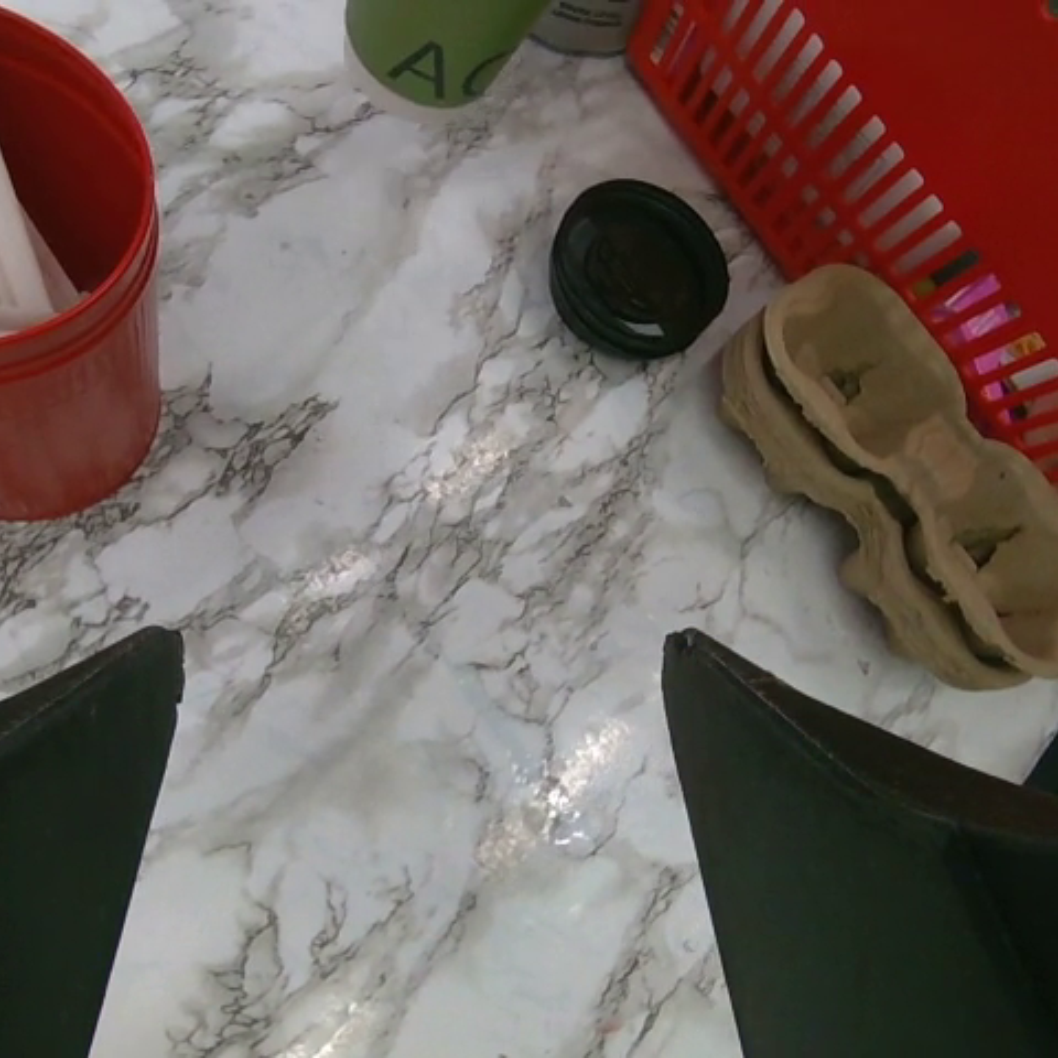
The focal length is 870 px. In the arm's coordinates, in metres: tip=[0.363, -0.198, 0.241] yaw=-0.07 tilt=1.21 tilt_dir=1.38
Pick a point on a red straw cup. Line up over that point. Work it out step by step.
Red straw cup: pixel (20, 428)
Going straight down, the gripper lands at: (275, 747)
Error right in the picture ≈ -0.092 m
Error up in the picture ≈ 0.084 m
Picture right, in the arm's axes = (cos(yaw), sin(yaw)) = (cos(-0.07), sin(-0.07)) = (0.998, -0.070)
Picture up, in the arm's axes = (-sin(yaw), cos(yaw)) = (0.070, 0.998)
Move = error right × picture right + error up × picture up = -0.092 × (0.998, -0.070) + 0.084 × (0.070, 0.998) = (-0.086, 0.090) m
Target = tip + move = (0.363, -0.198) + (-0.086, 0.090) = (0.277, -0.108) m
Distance to move = √((-0.086)² + 0.090²) = 0.124 m
Lined up already (within 0.02 m)? 0.124 ≥ 0.02, so no
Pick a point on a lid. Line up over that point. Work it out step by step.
Lid: pixel (638, 281)
Going straight down, the gripper lands at: (275, 747)
Error right in the picture ≈ 0.165 m
Error up in the picture ≈ 0.233 m
Picture right, in the arm's axes = (cos(yaw), sin(yaw)) = (cos(-0.07), sin(-0.07)) = (0.998, -0.070)
Picture up, in the arm's axes = (-sin(yaw), cos(yaw)) = (0.070, 0.998)
Move = error right × picture right + error up × picture up = 0.165 × (0.998, -0.070) + 0.233 × (0.070, 0.998) = (0.181, 0.221) m
Target = tip + move = (0.363, -0.198) + (0.181, 0.221) = (0.544, 0.023) m
Distance to move = √(0.181² + 0.221²) = 0.286 m
Lined up already (within 0.02 m)? 0.286 ≥ 0.02, so no
